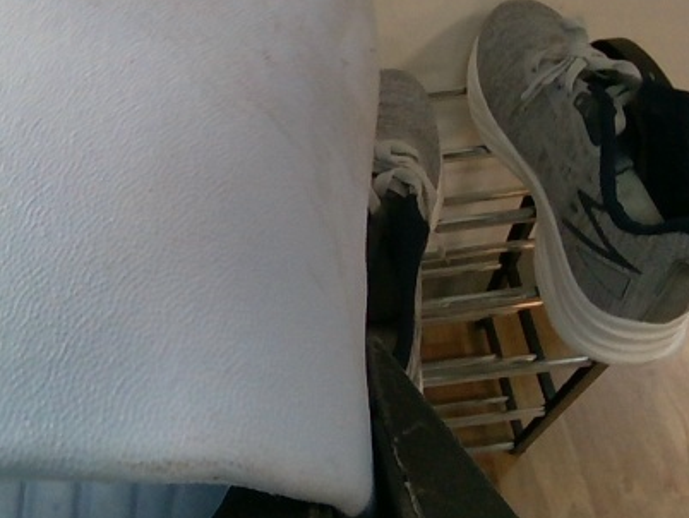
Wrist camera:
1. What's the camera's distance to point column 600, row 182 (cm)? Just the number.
36
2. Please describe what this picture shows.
The picture shows a pale, textured object in the foreground at the left, with a pair of grey sneakers on a metal-barred rack above a wood-look floor.
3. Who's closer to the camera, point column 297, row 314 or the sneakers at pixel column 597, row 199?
point column 297, row 314
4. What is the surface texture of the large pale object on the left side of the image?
Finely wrinkled, leather-like grain
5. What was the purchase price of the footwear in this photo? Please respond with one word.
Unknown
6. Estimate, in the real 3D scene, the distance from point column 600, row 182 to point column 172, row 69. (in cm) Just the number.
33
